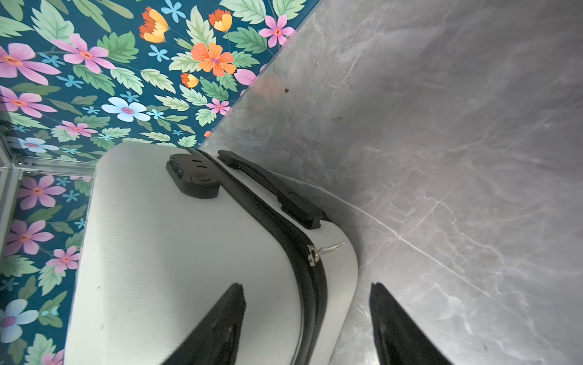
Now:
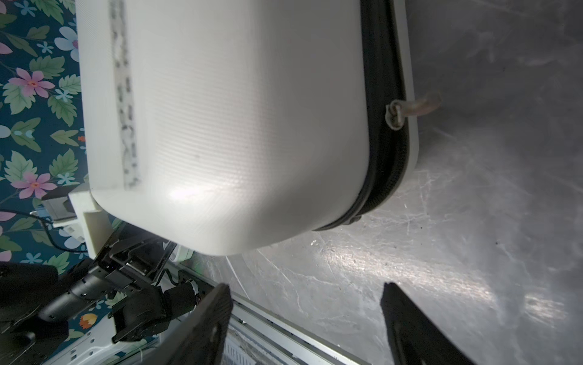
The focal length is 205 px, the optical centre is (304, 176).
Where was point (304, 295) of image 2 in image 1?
out of view
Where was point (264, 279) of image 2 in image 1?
out of view
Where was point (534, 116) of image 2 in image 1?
out of view
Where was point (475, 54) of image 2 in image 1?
[450, 316]
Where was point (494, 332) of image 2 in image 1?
out of view
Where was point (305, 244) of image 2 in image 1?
out of view
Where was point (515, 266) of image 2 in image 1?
out of view
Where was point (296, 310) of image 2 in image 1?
out of view
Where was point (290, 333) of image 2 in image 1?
out of view
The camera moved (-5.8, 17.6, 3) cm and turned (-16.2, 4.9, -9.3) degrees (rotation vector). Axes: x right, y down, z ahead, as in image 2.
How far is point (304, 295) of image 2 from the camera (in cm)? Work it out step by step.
In image 1: out of view, so can't triangulate
Depth: about 30.5 cm
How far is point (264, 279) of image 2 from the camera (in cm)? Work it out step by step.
In image 1: out of view, so can't triangulate
Depth: about 35.9 cm
